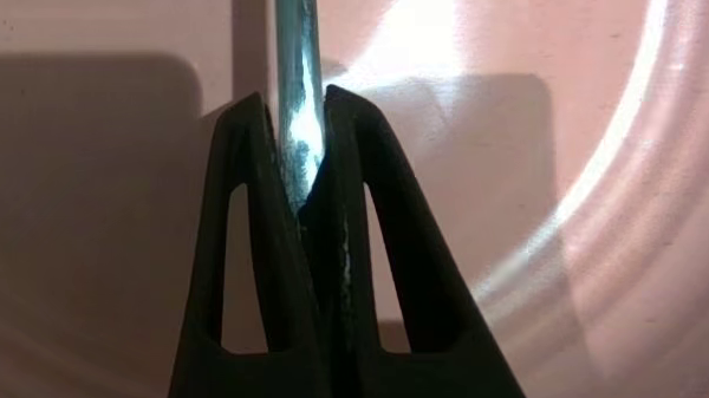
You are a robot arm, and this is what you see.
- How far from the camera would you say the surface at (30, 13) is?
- 11.7 centimetres
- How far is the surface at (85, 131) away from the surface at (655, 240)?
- 9.6 centimetres
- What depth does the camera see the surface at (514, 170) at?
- 13.5 centimetres
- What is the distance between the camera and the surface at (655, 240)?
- 13.5 centimetres
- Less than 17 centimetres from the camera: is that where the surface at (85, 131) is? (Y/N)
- Y
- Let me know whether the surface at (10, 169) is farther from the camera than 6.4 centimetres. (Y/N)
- Y
